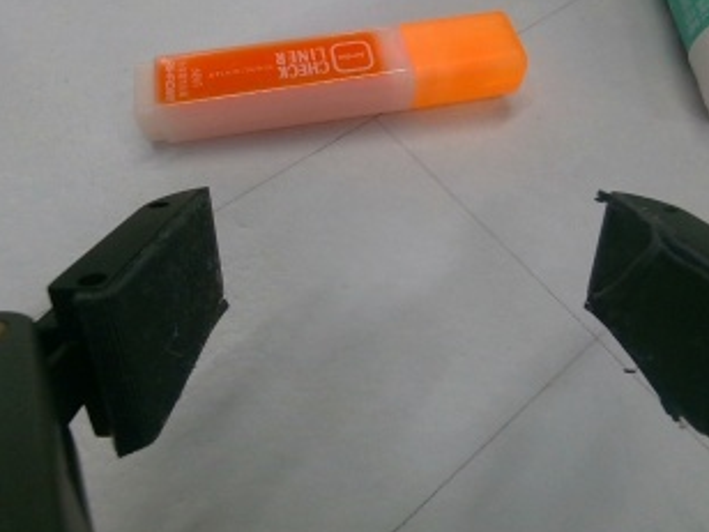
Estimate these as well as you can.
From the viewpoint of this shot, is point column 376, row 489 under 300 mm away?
Yep
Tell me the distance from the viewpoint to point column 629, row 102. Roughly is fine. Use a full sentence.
The distance between the lens and point column 629, row 102 is 165 mm.
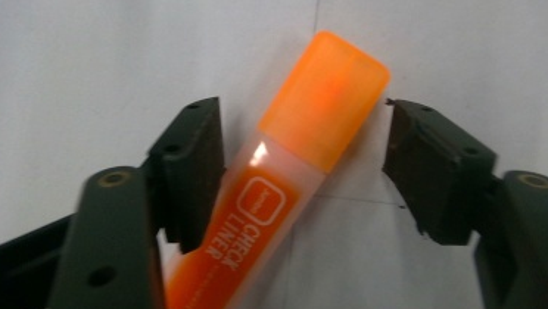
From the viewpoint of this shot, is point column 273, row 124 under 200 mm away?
Yep
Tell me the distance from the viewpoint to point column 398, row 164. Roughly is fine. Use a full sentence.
The distance between the lens and point column 398, row 164 is 89 mm.
